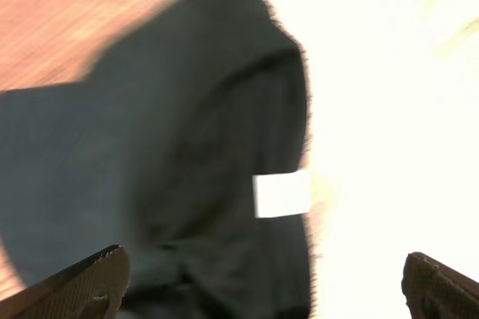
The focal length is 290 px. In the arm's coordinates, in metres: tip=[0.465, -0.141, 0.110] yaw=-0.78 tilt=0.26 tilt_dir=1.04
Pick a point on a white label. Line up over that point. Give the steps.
White label: at (280, 195)
Spot straight below the gripper: (276, 176)
Offset right in the picture ~ 0.003 m
Offset up in the picture ~ -0.014 m
Picture right, in the arm's axes = (cos(yaw), sin(yaw)) = (cos(-0.78), sin(-0.78)) = (0.711, -0.703)
Picture up, in the arm's axes = (-sin(yaw), cos(yaw)) = (0.703, 0.711)
Move = offset right * picture right + offset up * picture up = 0.003 * (0.711, -0.703) + (-0.014) * (0.703, 0.711) = (-0.008, -0.012) m
New position = tip + move = (0.465, -0.141) + (-0.008, -0.012) = (0.457, -0.153) m
Length of the move = sqrt((-0.008)**2 + (-0.012)**2) = 0.014 m
Lined up before moving (within 0.02 m)? 0.014 < 0.02, so yes
